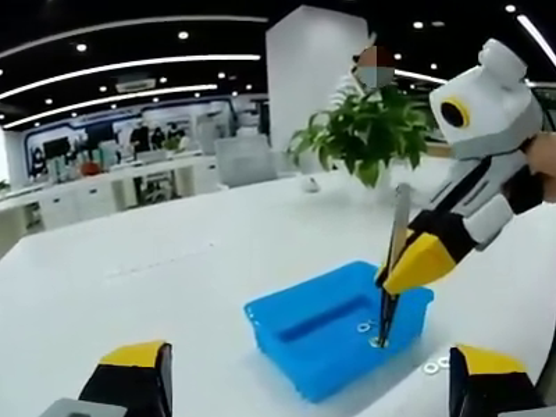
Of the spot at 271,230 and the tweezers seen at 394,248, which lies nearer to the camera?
the tweezers seen at 394,248
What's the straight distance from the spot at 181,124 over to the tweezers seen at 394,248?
17.1 feet
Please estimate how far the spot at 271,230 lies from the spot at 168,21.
12.2 feet
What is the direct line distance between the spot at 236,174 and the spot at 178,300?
6.1 feet
